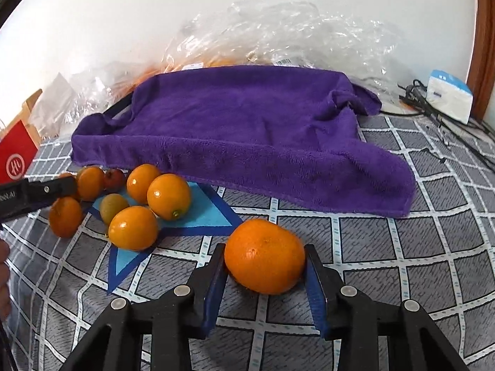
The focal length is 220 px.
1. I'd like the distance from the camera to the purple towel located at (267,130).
0.208 metres.
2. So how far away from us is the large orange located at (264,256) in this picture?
0.095 metres.
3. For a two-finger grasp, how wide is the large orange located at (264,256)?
0.040 metres.
